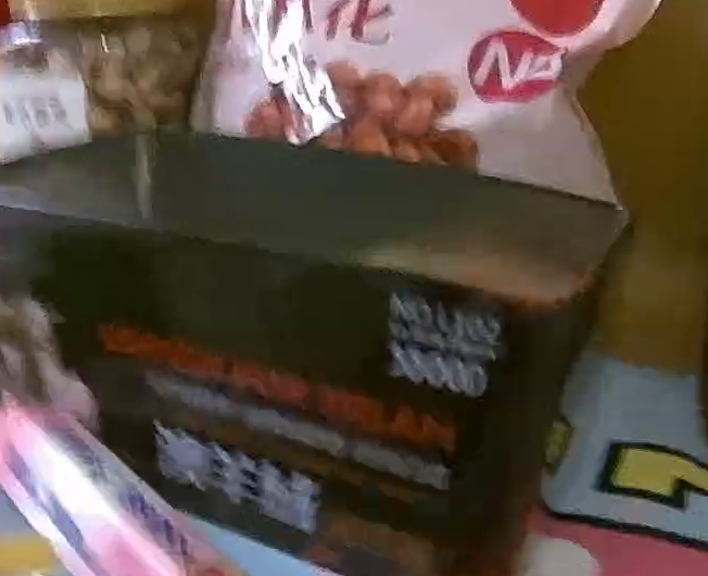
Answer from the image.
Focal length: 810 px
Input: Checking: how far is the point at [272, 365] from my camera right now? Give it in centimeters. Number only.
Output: 19.2
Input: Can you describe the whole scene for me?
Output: A dark box with orange and white lettering fills the middle of a blurry close-up. Behind it are a pale snack bag with round brown pieces pictured on it and a clear container with a white label, while a shiny pink package sits in front at the lower left. The surface underneath has a colourful pattern with light blue and yellow on it.
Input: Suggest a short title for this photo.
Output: Dark box among snack packages
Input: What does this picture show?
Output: It shows a blurry close-up of a dark printed box surrounded by packaged snacks on a colourful surface.
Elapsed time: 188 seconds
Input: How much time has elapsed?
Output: 188 seconds
